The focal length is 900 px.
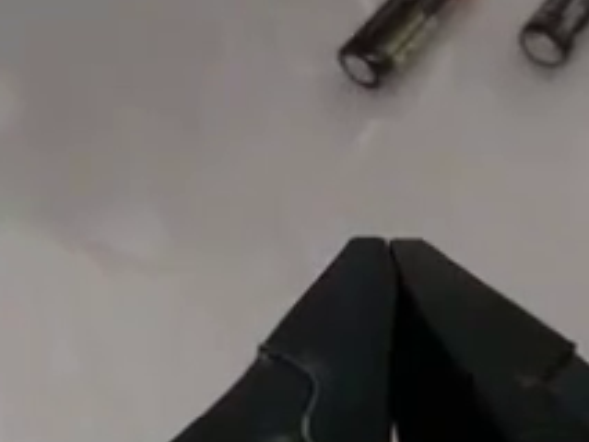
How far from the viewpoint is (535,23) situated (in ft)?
0.72

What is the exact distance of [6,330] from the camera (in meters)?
0.21

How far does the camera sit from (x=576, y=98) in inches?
8.77

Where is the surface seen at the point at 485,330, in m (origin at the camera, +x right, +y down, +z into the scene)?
(0.017, 0.009, 0.079)

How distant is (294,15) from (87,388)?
0.11 metres

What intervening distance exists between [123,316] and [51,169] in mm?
44

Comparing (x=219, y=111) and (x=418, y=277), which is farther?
(x=219, y=111)

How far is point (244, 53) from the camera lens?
0.23 metres

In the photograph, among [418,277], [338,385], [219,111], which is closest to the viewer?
[338,385]

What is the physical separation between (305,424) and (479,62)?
0.593 feet

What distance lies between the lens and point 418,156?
0.22 metres

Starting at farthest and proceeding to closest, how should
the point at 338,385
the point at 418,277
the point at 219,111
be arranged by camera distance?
the point at 219,111 → the point at 418,277 → the point at 338,385

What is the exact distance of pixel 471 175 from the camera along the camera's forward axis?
216 mm

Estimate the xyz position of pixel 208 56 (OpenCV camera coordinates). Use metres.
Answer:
(-0.023, -0.044, 0.235)

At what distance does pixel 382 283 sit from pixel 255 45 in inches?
6.16

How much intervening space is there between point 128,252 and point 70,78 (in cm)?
5.4

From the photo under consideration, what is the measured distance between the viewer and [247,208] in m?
0.22

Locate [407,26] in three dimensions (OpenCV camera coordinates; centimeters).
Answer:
(2.9, -4.9, 22.2)

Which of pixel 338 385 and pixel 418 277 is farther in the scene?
pixel 418 277

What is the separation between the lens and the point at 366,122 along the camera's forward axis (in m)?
0.22

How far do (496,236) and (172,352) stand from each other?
78mm

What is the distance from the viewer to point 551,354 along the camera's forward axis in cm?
7.5
